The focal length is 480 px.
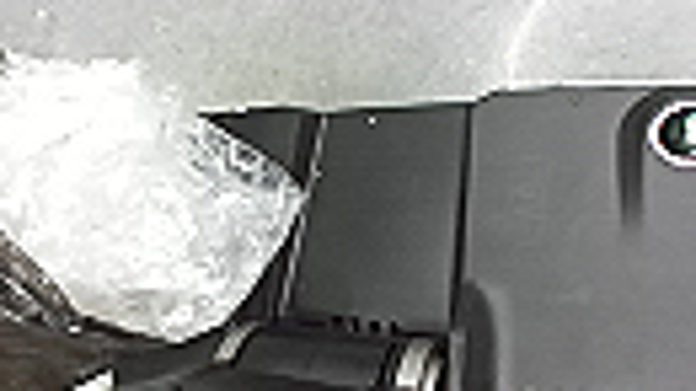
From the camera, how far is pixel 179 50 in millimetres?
1013

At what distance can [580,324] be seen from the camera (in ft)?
1.19

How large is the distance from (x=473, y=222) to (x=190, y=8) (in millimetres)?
849

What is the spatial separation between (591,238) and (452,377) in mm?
159

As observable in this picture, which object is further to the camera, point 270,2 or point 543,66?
point 270,2

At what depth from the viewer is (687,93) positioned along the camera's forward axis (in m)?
0.37

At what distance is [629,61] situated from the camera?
67.1 centimetres

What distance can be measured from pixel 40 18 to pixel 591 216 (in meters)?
1.30

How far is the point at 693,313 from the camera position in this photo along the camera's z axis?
0.34 m

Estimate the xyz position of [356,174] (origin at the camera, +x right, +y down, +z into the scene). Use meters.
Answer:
(0.009, -0.023, 0.530)

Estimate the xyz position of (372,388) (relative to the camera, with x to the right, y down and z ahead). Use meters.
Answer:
(0.016, 0.129, 0.317)

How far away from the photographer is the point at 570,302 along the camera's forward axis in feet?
1.22

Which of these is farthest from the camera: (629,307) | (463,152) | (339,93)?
(339,93)

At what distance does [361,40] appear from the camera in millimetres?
846

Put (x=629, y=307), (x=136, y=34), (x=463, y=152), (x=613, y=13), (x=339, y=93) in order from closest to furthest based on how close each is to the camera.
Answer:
(x=629, y=307) → (x=463, y=152) → (x=613, y=13) → (x=339, y=93) → (x=136, y=34)

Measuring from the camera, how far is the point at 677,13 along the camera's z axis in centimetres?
66.2

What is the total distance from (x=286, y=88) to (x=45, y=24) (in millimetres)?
697

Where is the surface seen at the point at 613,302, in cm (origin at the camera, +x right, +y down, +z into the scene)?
(20.6, 8.3, 36.2)

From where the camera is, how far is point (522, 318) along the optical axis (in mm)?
376

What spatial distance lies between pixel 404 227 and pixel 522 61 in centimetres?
40.2

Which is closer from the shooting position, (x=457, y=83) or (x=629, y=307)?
(x=629, y=307)

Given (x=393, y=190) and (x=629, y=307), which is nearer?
(x=629, y=307)

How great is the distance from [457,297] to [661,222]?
0.17 metres
